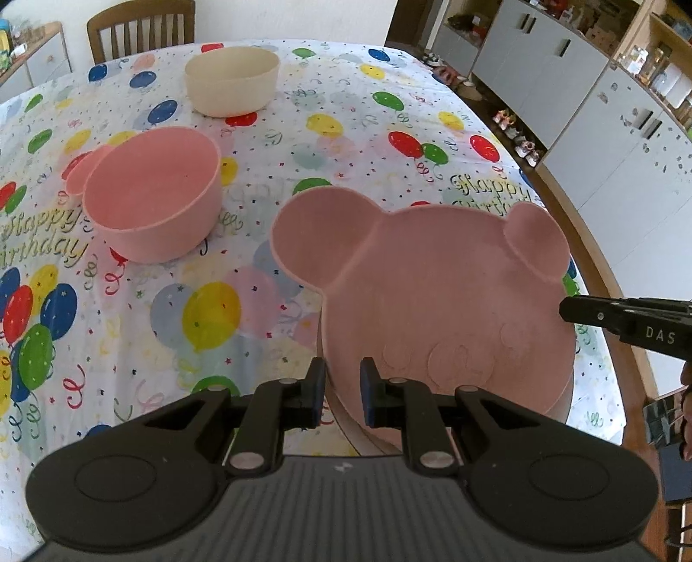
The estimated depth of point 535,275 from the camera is 230 millimetres.
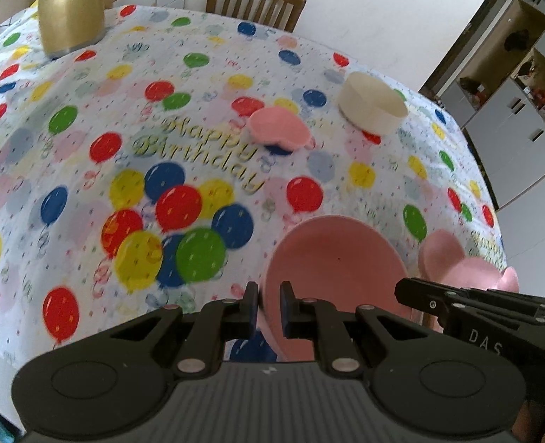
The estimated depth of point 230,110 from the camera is 322 millimetres.
